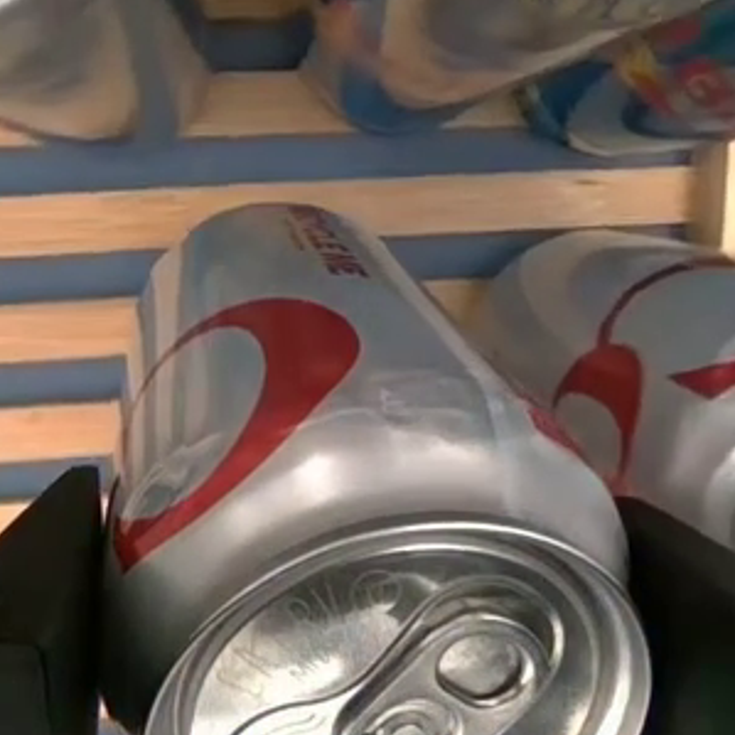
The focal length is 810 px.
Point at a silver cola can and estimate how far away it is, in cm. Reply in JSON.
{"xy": [374, 677], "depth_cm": 7.8}
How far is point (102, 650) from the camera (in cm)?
8.3
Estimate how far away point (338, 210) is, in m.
0.206
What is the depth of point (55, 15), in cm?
8.1
